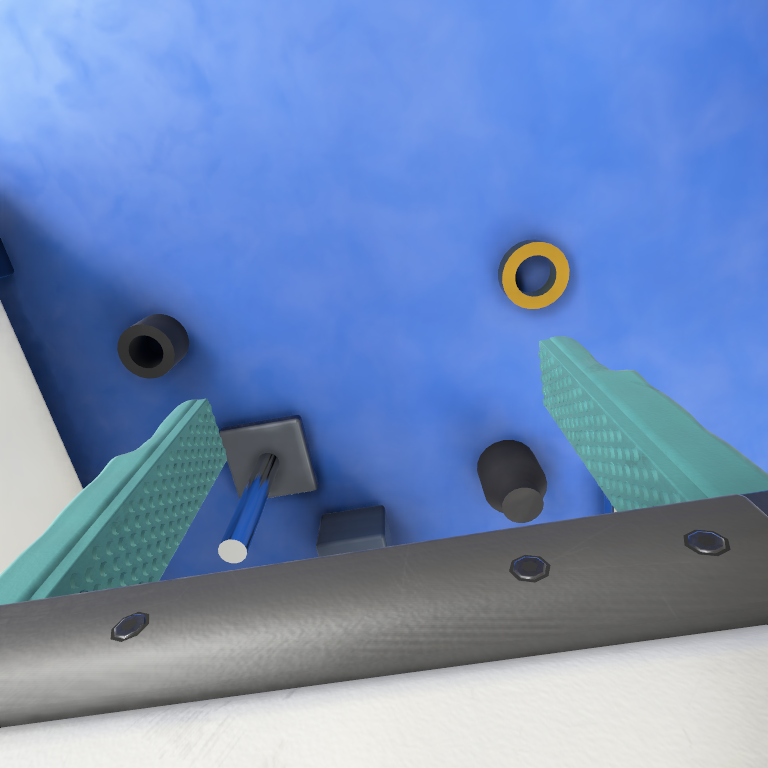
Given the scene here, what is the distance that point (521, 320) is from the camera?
0.369 m

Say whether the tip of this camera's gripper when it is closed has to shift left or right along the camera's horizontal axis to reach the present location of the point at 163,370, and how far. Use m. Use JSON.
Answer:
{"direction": "left", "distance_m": 0.139}

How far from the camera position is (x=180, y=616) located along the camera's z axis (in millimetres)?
69

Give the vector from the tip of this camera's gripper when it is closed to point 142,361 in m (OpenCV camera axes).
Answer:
(-0.155, -0.021, 0.172)

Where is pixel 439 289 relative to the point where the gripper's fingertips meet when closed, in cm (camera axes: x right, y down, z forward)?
(3.9, -6.8, 17.6)

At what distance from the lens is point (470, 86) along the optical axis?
31.9 cm

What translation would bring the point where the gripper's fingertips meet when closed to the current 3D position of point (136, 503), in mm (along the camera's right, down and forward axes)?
(-56, 22, -56)

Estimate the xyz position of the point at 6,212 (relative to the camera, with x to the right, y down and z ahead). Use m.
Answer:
(-0.237, -0.108, 0.345)

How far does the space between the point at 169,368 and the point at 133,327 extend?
3.3cm

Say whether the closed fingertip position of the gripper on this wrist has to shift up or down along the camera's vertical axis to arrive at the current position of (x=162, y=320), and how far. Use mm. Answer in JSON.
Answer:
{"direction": "up", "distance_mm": 47}

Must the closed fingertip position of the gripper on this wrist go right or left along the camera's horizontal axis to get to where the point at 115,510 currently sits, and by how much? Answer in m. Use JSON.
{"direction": "left", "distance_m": 0.057}

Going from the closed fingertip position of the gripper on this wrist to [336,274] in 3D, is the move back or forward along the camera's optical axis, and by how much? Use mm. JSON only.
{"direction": "forward", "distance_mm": 172}

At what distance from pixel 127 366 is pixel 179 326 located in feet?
0.136

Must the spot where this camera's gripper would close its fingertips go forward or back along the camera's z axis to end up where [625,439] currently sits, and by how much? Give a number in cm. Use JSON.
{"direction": "back", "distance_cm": 7.2}

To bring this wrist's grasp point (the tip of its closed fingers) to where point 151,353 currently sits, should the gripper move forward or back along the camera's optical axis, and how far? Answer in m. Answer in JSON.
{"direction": "forward", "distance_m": 0.187}

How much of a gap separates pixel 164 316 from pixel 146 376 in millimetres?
42

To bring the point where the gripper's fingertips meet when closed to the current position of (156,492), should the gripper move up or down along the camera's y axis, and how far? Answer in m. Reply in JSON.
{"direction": "down", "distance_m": 0.022}

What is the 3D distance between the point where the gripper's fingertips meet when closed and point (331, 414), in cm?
21.2

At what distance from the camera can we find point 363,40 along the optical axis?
31.1cm

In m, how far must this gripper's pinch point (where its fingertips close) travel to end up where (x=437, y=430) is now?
0.218
